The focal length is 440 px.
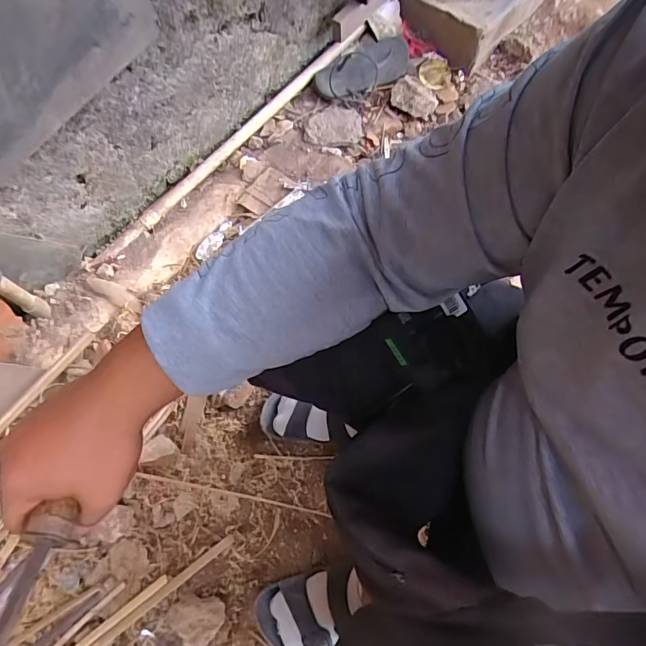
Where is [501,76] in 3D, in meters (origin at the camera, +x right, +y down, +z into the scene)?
(0.459, -0.634, 1.132)

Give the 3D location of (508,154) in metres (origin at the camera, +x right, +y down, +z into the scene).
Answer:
(0.109, -0.099, 0.260)

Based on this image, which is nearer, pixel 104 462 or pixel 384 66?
pixel 104 462

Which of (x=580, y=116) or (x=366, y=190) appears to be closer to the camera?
(x=580, y=116)

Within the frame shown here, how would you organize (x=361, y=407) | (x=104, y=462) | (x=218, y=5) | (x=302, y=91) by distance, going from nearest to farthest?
(x=104, y=462)
(x=361, y=407)
(x=218, y=5)
(x=302, y=91)

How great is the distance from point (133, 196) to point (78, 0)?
332 millimetres

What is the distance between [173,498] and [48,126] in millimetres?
594

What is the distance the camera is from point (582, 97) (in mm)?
223

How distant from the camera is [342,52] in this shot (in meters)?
1.061

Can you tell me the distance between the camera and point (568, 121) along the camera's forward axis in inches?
9.04

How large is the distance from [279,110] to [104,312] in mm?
590

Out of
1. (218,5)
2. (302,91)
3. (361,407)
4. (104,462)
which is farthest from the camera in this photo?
(302,91)

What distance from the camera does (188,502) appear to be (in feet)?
2.333

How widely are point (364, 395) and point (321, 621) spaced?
413 millimetres

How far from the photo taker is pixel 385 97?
1.068m

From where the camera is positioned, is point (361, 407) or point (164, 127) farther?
point (164, 127)

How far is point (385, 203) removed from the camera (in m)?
0.311

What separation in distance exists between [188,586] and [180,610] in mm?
35

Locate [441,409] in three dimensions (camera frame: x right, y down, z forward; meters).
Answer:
(0.098, 0.072, 0.365)

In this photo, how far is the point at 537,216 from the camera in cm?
26.1

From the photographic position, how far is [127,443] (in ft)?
1.038

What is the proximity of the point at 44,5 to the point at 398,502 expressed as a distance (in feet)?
2.291

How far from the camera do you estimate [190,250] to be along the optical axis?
2.889 ft
